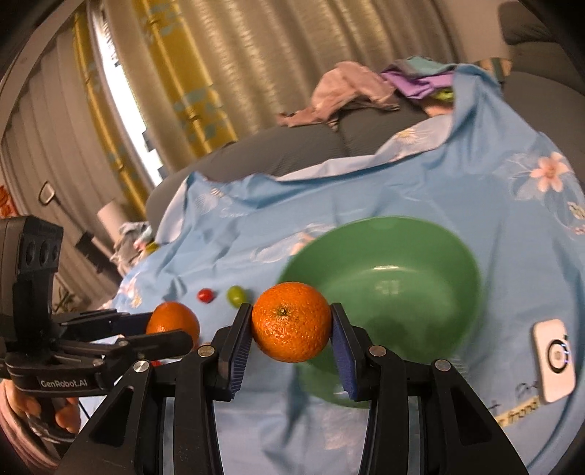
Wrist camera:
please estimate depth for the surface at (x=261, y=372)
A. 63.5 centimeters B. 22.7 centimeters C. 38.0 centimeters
B

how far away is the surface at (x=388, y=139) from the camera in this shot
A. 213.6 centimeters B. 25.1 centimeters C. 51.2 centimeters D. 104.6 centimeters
C

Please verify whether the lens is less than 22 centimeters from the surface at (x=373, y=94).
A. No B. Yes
A

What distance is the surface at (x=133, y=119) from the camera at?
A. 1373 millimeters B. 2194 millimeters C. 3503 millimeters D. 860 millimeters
D

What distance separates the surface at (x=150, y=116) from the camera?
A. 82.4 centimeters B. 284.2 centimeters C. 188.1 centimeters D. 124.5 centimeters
A

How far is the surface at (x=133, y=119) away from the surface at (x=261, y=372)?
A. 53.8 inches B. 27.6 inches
A

